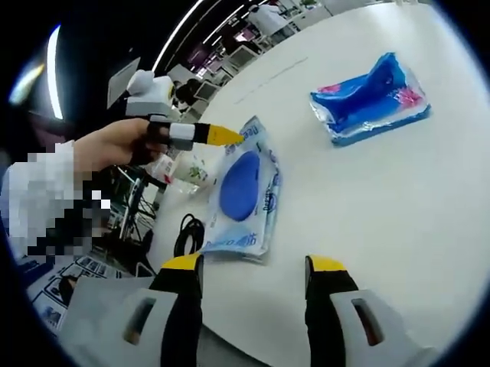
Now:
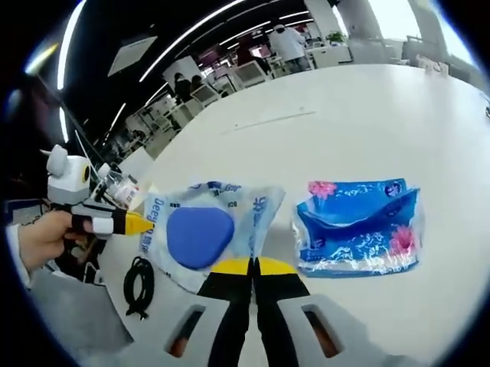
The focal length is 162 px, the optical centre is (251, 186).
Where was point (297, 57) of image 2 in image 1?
[280, 28]
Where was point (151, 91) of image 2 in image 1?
hidden
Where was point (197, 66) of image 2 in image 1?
[190, 70]
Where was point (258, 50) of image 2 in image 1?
[241, 35]
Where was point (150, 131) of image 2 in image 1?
hidden
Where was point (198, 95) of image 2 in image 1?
[202, 94]
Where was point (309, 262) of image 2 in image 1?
[341, 133]
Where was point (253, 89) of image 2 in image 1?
[251, 65]
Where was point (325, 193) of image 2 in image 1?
[334, 91]
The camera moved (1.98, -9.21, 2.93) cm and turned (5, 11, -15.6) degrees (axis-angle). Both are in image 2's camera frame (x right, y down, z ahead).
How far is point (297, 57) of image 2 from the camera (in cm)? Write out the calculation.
In image 1: (280, 28)
Lens distortion: too large to triangulate
Depth ≈ 175.5 cm
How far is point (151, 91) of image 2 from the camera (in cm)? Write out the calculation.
In image 1: hidden, so can't triangulate
Depth ≈ 408.4 cm
